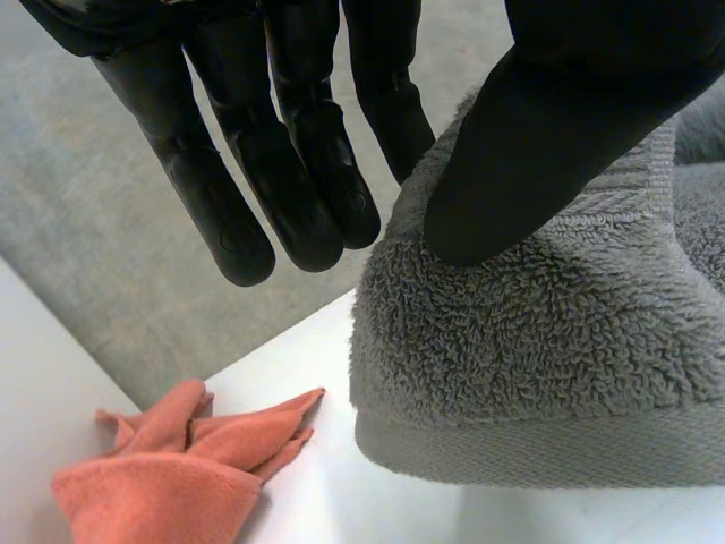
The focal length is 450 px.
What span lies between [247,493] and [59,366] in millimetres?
386

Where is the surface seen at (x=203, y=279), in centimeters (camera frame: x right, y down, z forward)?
(-24.7, 0.5, 68.5)

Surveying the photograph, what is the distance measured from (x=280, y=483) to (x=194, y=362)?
0.370m

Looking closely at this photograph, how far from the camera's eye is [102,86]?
586 mm

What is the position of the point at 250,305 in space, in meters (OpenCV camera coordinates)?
(-0.181, 0.048, 0.714)

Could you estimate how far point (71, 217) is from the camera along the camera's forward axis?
618 millimetres

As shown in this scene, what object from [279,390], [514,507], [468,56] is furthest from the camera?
[468,56]

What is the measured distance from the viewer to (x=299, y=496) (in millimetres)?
382

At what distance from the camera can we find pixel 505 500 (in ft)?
0.957

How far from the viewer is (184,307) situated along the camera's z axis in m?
0.689

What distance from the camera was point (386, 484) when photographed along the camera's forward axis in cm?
35.0

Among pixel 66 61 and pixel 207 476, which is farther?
pixel 66 61

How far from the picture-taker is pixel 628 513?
0.251 m

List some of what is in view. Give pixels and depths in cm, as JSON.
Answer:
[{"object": "crumpled orange cloth", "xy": [170, 465], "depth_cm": 33.0}]

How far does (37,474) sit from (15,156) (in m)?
0.405

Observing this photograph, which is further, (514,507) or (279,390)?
(279,390)

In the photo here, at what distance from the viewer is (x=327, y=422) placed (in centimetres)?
45.4

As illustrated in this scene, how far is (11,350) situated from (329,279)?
0.426 metres
